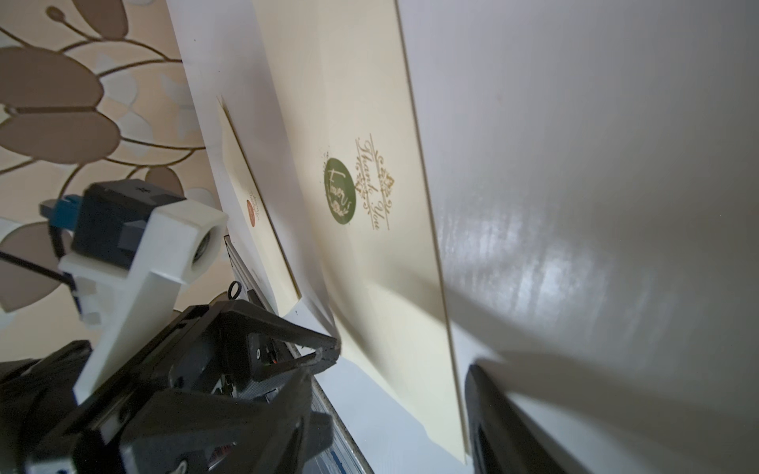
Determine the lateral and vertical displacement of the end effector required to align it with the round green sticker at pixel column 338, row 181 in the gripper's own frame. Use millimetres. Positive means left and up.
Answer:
[+25, +50]
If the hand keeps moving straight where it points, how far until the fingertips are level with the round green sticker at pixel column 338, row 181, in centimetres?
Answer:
7
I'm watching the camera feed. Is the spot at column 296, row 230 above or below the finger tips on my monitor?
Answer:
above
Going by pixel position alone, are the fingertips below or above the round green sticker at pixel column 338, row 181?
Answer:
below
